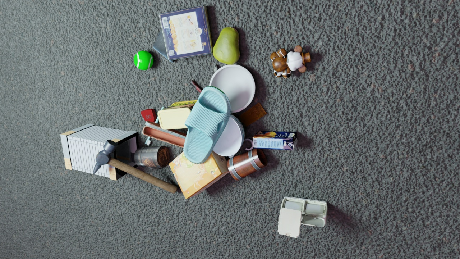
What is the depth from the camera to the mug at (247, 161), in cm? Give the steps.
Edges: (229, 171), (264, 153)
True size across the view ~ 13.1 cm
Size in the image = sqrt((264 - 229)**2 + (171 - 153)**2) = 39 px
Focal length ~ 330 px
Depth = focal length * true size / size in the image = 330 * 13.1 / 39 = 110.8 cm
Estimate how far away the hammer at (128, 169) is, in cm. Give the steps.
Edges: (94, 166), (177, 187)
True size across the view ~ 31.1 cm
Size in the image = sqrt((177 - 94)**2 + (187 - 166)**2) = 86 px
Depth = focal length * true size / size in the image = 330 * 31.1 / 86 = 119.3 cm
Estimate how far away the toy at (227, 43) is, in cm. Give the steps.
Edges: (226, 27), (227, 64)
True size across the view ~ 11.3 cm
Size in the image = sqrt((227 - 226)**2 + (64 - 27)**2) = 37 px
Depth = focal length * true size / size in the image = 330 * 11.3 / 37 = 100.8 cm
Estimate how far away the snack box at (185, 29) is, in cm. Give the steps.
Edges: (181, 9), (190, 57)
True size across the view ~ 15.0 cm
Size in the image = sqrt((190 - 181)**2 + (57 - 9)**2) = 49 px
Depth = focal length * true size / size in the image = 330 * 15.0 / 49 = 101.0 cm
